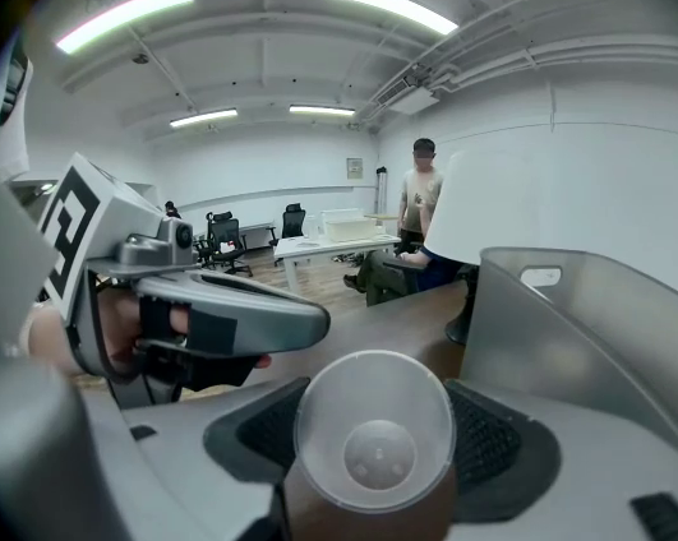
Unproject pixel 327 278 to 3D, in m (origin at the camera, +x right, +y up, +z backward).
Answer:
(-0.166, -0.117, -2.765)

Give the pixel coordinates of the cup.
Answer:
(373, 452)

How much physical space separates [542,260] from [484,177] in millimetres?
135

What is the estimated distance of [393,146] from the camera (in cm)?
412.1

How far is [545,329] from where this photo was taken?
6.3 centimetres

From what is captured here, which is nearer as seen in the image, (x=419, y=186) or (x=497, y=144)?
(x=419, y=186)

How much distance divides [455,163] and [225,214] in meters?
3.915

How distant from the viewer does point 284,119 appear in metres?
3.836

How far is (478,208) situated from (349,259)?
10.573 ft

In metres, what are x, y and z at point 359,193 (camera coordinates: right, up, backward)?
(0.514, 2.126, -5.104)

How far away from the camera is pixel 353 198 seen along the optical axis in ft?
16.724

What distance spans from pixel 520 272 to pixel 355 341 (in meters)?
0.325

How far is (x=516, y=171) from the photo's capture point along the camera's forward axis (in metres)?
0.178

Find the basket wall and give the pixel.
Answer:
(596, 332)

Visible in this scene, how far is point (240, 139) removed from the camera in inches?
154.09

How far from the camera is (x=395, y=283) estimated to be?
3.767ft

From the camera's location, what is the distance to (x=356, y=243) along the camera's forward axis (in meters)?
1.317

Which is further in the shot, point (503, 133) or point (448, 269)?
point (503, 133)

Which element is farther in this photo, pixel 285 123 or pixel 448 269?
pixel 285 123
